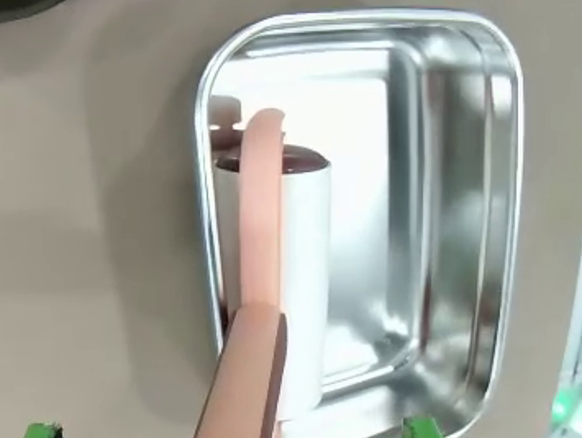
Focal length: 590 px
Looking at this photo, what's the depth of the pan located at (471,196)?
Answer: About 251 mm from the camera.
Taking depth into account, what's the distance between the pan located at (471,196) and point (394,315)?
Answer: That's roughly 77 mm.
Work out how far point (135,77) is from point (394,266).
Answer: roughly 149 mm
From where this photo was taken, how far away is point (394,315)?
Answer: The camera is 293 mm from point (394,315).
Which is farther from the spot the photo was taken from, point (135,77) or point (172,422)?
Answer: Point (172,422).
What's the distance to point (41,219) from the camera position?
Answer: 215 mm.
What's the range from the camera to point (104,225)?
Answer: Roughly 226 mm from the viewpoint.
